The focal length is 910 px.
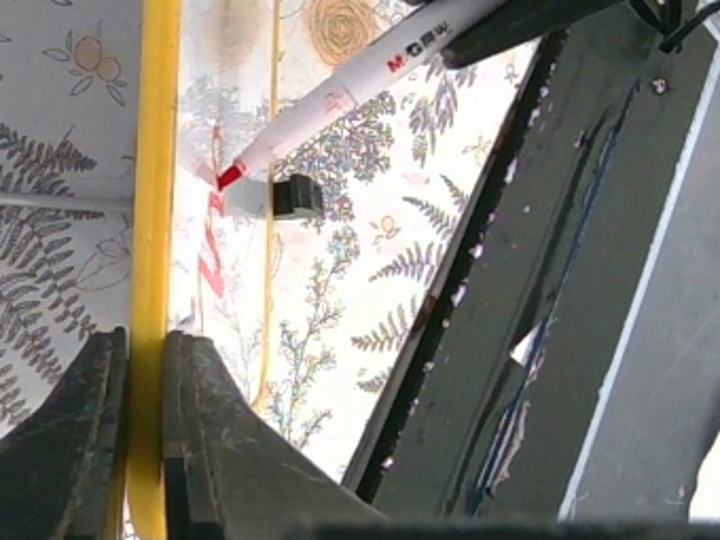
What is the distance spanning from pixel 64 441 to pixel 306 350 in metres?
0.305

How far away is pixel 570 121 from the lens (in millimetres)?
518

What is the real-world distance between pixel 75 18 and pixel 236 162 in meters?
0.153

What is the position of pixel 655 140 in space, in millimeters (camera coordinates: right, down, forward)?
(166, -76, 571)

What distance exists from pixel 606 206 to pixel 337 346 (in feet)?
0.673

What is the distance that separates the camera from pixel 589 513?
520 mm

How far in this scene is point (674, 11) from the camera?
0.575m

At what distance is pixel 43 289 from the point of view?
31.0 centimetres

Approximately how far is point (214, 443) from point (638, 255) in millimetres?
493

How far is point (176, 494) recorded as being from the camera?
0.266 feet

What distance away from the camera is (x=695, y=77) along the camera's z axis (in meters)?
0.601

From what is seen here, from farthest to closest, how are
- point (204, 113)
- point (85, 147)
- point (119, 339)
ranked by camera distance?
point (204, 113) > point (85, 147) > point (119, 339)

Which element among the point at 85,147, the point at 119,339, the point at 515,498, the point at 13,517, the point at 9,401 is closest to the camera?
the point at 13,517

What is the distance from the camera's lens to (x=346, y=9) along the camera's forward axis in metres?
0.412

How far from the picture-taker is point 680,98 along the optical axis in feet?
1.938

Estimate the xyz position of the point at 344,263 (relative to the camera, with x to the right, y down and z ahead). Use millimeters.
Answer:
(-9, -3, 409)

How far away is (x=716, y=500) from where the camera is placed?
0.601 metres

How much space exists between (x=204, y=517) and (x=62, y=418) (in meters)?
0.031

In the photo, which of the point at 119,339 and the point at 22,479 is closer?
the point at 22,479

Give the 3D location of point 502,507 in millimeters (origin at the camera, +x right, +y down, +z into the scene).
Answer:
(66, 116, 473)

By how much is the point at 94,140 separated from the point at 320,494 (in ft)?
0.880

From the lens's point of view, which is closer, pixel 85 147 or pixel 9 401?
pixel 9 401
